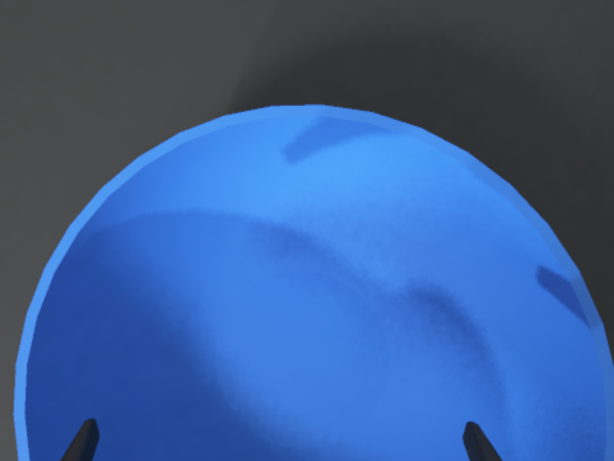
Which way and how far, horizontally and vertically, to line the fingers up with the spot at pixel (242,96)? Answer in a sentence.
To center the spot at pixel (242,96) on the tool axis, the gripper moves 0.013 m left and 0.041 m up.
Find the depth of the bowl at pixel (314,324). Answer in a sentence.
The z-distance from the camera to the bowl is 0.180 m.
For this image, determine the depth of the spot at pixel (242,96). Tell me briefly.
The depth of the spot at pixel (242,96) is 0.196 m.
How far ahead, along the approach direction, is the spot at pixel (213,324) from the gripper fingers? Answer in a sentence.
Moving straight along its axis, the tool tip reaches the level of the spot at pixel (213,324) after 0.057 m.
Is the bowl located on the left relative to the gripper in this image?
No.
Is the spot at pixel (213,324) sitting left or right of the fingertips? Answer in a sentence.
In this image, the spot at pixel (213,324) sits on the gripper's left.
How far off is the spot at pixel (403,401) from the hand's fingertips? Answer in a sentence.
Measured at the fingertips, my distance to the spot at pixel (403,401) is 0.070 m.
